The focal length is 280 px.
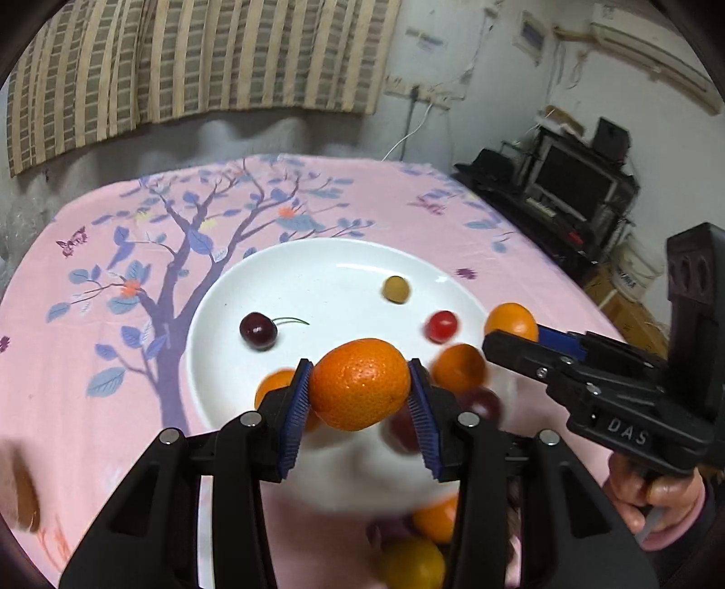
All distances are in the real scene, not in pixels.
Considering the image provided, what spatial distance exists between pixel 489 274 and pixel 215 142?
36.62 inches

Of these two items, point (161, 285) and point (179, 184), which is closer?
point (161, 285)

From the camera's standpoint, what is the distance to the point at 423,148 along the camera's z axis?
3.577 feet

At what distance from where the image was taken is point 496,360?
13.5cm

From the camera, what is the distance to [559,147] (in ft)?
3.32

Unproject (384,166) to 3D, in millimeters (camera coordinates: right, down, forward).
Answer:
(60, -304, 592)

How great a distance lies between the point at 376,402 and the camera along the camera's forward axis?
0.331 ft

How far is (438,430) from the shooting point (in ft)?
0.24

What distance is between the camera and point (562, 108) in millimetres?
965

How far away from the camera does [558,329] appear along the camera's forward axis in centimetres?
29.4

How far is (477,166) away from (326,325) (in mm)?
1182

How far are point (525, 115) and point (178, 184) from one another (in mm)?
1635

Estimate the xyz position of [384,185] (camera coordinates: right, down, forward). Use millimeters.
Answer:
(52, -220, 515)

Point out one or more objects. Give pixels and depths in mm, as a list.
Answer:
- white plate (317,267): 280 mm
- mandarin (358,383): 101 mm

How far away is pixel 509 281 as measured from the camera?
13.60 inches

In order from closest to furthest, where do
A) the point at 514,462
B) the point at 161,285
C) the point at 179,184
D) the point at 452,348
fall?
the point at 514,462 → the point at 452,348 → the point at 161,285 → the point at 179,184

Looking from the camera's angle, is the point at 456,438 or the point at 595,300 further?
the point at 595,300

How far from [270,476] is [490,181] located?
1.26 metres
